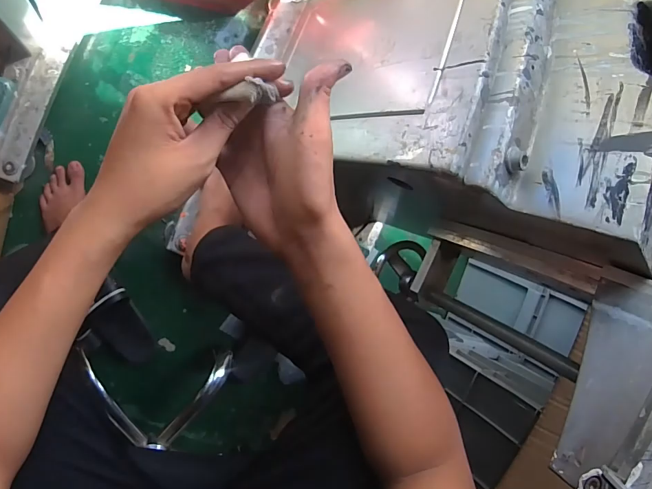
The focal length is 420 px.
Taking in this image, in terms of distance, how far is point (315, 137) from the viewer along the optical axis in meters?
0.25

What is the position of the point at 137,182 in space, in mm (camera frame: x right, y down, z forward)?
(-113, -38, 236)

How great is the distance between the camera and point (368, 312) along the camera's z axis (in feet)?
0.97

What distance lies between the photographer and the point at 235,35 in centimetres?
81.1

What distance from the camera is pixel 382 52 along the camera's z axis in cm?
76.0

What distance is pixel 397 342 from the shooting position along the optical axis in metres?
0.31

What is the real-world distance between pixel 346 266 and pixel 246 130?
0.387 feet

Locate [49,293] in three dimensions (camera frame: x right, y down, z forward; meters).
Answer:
(-0.176, 0.033, 0.228)

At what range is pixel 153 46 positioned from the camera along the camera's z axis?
2.394 ft

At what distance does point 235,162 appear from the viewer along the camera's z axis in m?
0.30

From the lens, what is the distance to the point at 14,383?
221mm

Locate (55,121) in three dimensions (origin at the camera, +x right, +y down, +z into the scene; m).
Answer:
(-0.513, -0.247, 0.673)

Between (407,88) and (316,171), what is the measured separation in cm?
18.2

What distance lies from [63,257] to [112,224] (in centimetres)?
4.1

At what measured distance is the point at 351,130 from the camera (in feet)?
1.43
